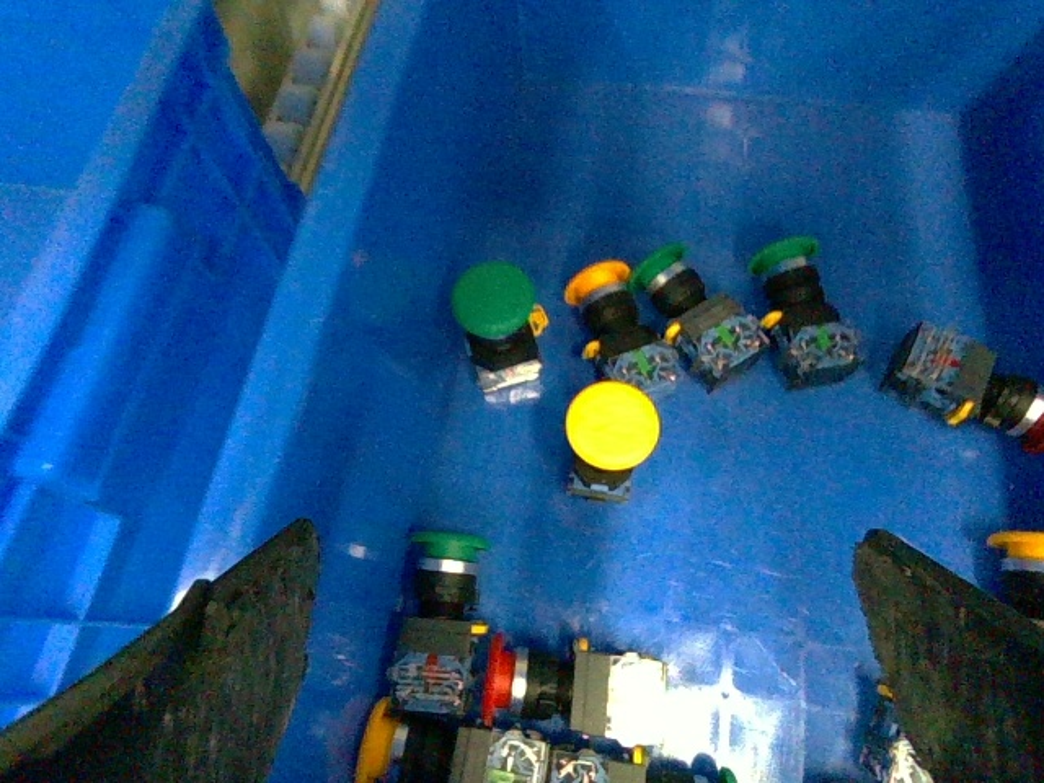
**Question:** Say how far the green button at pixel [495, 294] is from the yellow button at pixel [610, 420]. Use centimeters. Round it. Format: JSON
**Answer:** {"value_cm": 8}

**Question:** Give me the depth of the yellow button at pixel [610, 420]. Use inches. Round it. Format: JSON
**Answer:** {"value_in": 10}

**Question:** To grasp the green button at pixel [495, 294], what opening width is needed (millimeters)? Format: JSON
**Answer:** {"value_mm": 37}

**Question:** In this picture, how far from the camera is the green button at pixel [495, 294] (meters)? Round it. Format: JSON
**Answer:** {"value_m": 0.30}

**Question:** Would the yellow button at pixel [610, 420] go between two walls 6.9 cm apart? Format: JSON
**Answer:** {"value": true}

